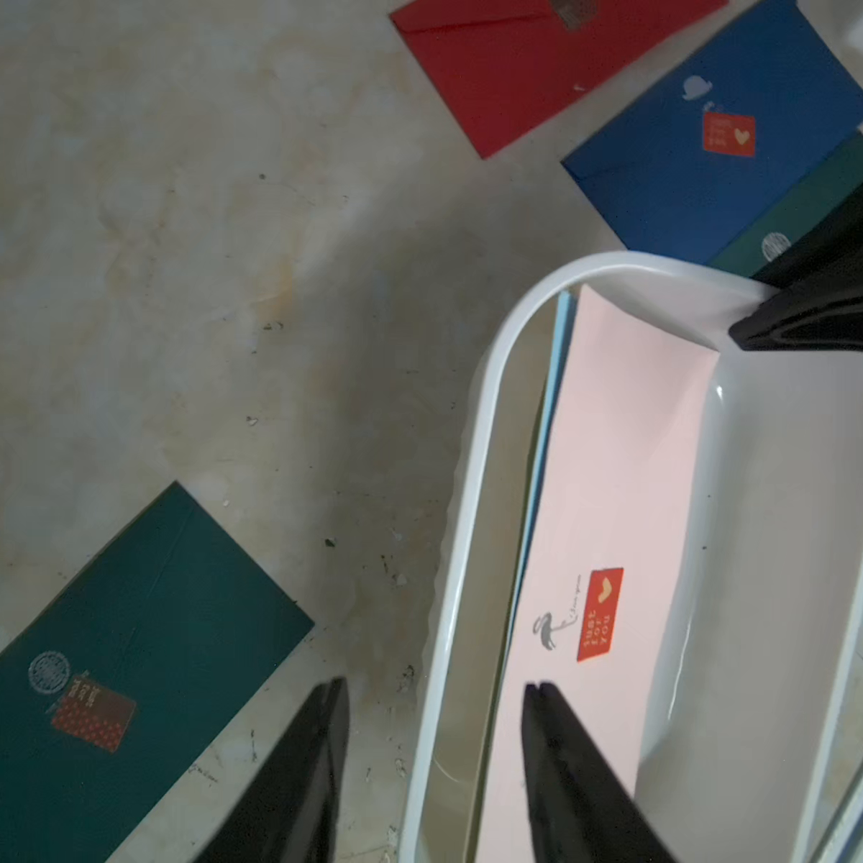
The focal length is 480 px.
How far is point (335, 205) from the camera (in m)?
0.304
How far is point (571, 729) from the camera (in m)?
0.080
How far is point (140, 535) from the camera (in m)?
0.269
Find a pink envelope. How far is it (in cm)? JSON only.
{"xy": [601, 577], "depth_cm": 17.8}
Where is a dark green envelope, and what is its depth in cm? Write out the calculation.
Location: (179, 627)
Endpoints: (6, 648), (159, 798)
Size in the image = √((159 − 6)² + (798 − 648)²) = 214 px
Physical size ≈ 11.0 cm
Depth = focal length × physical size / size in the image = 480 × 11.0 / 214 = 24.7 cm
